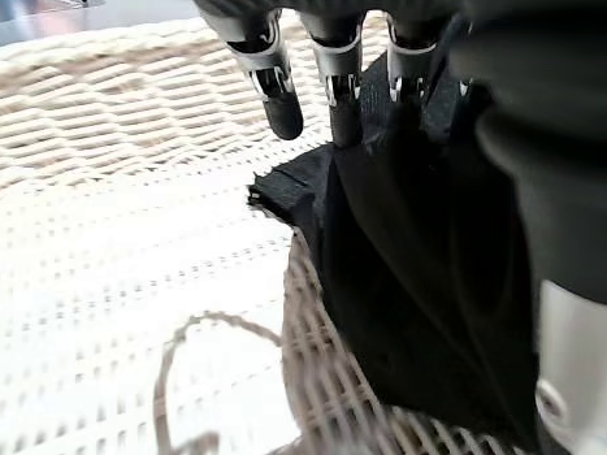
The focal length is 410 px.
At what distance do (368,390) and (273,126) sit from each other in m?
0.10

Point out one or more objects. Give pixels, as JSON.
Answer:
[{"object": "black garment", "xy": [411, 267]}]

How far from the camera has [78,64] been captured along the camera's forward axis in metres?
0.21

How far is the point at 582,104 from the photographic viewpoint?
0.146 ft

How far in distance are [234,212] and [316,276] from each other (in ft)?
0.21

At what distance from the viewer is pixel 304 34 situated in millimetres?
256

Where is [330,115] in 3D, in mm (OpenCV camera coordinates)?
(10, -40, 148)

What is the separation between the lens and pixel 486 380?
0.372ft

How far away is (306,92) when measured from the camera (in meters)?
0.27

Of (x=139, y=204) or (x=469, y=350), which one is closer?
(x=469, y=350)

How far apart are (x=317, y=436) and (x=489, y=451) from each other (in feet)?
0.18

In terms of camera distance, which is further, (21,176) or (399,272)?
(21,176)

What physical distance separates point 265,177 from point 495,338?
161 millimetres

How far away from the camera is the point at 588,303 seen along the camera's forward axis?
5.7 centimetres

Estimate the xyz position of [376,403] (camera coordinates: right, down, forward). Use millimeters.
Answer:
(24, 59, 132)

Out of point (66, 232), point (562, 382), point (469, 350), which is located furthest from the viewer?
point (66, 232)

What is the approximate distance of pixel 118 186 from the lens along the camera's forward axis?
0.776 ft

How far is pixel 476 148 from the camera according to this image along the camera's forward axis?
124mm
